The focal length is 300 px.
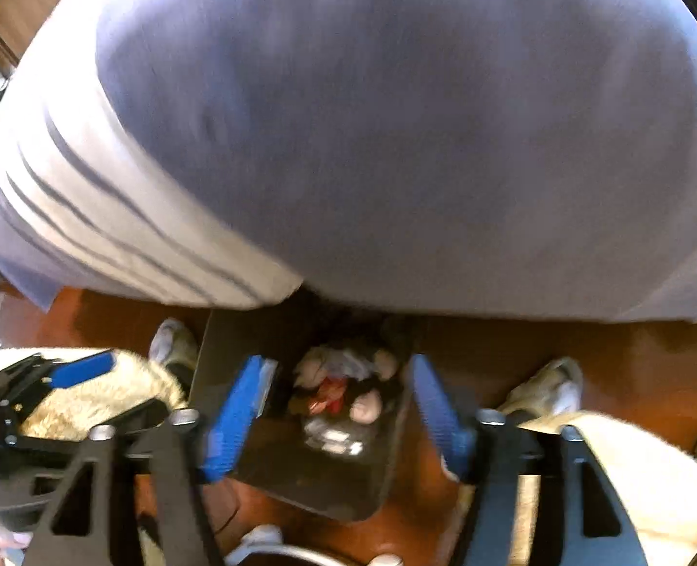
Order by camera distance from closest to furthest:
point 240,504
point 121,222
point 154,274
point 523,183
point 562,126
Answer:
point 562,126 → point 523,183 → point 121,222 → point 154,274 → point 240,504

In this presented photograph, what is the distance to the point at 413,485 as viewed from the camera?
35.7 centimetres

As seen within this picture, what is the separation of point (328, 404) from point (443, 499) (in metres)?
0.235

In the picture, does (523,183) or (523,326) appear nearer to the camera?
(523,183)

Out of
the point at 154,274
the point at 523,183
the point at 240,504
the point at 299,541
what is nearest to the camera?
the point at 523,183

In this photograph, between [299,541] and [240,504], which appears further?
[240,504]

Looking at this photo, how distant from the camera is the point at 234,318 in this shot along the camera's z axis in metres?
0.314

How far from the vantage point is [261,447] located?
0.327 meters

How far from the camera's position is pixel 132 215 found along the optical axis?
4.52 inches

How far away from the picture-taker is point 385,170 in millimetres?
82

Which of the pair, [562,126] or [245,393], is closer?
[562,126]

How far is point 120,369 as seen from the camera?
298 millimetres

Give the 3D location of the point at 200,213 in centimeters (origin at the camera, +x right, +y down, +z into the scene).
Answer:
(-6.2, -3.0, 11.3)

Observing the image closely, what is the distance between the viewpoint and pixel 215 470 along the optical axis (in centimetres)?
6.0

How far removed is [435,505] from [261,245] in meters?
0.436

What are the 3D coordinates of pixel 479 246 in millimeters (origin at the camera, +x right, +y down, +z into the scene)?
(54, -15, 113)

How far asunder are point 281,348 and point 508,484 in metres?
0.351

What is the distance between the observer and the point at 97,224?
0.404ft

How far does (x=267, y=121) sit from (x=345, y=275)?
0.103 m

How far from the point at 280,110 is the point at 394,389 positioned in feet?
1.150

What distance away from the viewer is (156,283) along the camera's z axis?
214 mm

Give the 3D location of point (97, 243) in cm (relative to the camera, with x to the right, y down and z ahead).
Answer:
(-16.7, -2.7, 14.7)

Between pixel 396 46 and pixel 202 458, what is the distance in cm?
10.4
